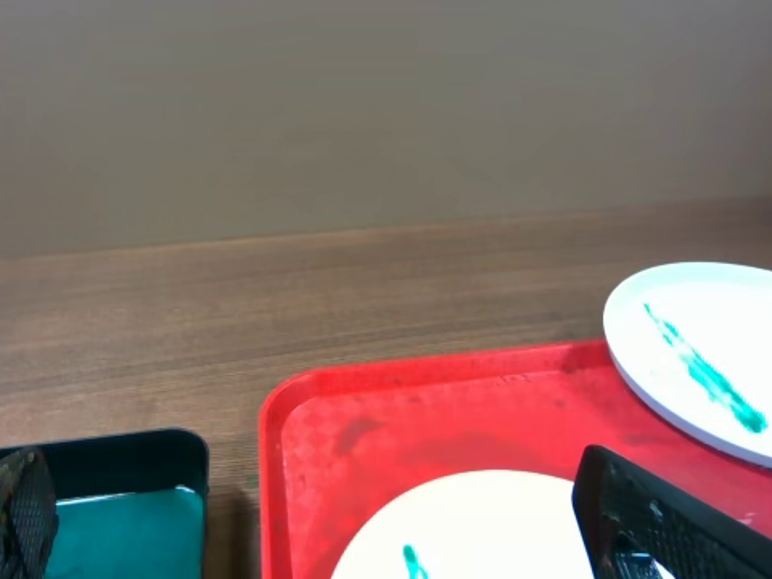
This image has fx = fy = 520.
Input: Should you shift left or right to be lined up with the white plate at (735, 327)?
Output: Right
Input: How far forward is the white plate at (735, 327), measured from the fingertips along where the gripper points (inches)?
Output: About 10.1 in
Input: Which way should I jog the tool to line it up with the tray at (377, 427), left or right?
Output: Right
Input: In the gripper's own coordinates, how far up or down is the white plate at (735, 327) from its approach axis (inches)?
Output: Down 4.6 in
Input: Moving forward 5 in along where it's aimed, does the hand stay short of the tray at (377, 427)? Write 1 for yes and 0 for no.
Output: 1
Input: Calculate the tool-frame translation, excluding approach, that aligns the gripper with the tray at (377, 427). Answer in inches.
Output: Right 1.5 in, down 6.1 in
